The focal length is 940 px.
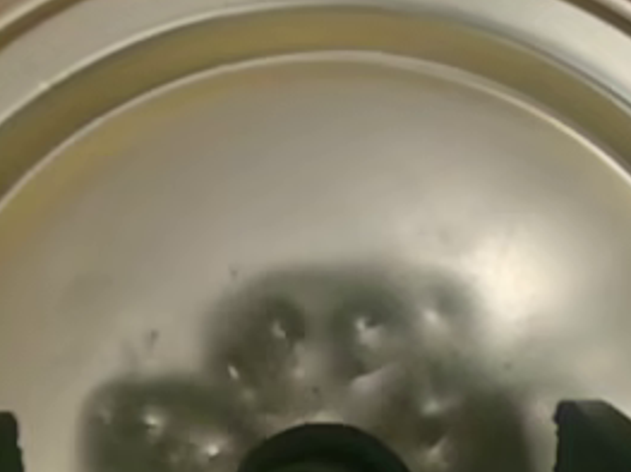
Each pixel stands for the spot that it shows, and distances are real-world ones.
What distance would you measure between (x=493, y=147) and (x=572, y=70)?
0.053ft

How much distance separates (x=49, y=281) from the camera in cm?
14.4

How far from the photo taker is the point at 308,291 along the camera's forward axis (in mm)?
137

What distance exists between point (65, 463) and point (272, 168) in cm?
5.3

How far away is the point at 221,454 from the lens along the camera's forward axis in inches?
5.34

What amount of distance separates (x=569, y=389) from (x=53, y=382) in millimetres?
76

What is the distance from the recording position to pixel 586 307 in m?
0.136

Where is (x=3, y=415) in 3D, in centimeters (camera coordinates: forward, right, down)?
(11.9, -3.8, 2.2)

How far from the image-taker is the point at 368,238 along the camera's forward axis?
13.8 centimetres

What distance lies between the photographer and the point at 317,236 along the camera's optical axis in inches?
5.46

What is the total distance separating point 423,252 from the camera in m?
0.137

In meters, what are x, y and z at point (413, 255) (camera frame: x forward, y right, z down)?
(0.137, 0.015, 0.003)

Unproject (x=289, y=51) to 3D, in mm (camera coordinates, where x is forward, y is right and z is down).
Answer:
(140, -4, -28)

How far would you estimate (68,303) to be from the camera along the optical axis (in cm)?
14.3

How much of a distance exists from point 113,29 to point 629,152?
7.7 centimetres

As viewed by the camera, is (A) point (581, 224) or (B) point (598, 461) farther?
(A) point (581, 224)

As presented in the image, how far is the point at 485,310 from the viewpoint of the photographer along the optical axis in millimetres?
136

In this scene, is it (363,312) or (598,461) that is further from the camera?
(363,312)

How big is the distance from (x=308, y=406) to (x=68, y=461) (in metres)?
0.037

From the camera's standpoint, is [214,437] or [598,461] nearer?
[598,461]

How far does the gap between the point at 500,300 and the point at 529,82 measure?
3.3 cm
